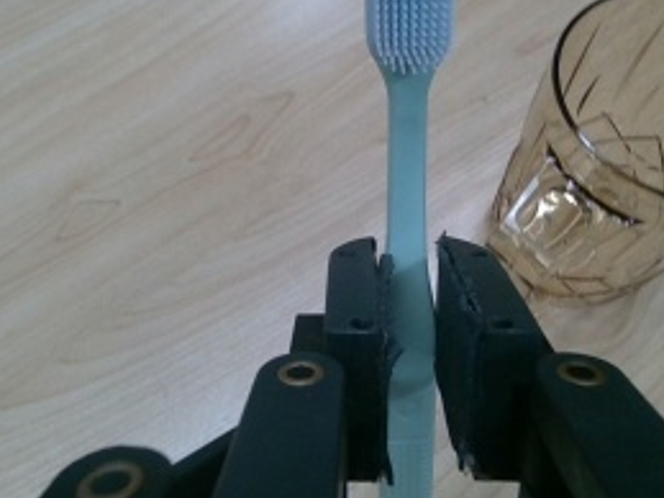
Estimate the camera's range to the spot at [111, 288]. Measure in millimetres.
I'd estimate 244mm.
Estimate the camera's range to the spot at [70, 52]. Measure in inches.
It's roughly 11.8in from the lens.
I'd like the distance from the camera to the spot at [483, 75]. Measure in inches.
The spot at [483, 75] sits about 11.2in away.
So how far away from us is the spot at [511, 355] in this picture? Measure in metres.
I'd say 0.076m.
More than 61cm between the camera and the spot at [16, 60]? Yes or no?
no
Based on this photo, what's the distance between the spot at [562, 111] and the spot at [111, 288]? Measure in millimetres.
Best guess: 192mm.
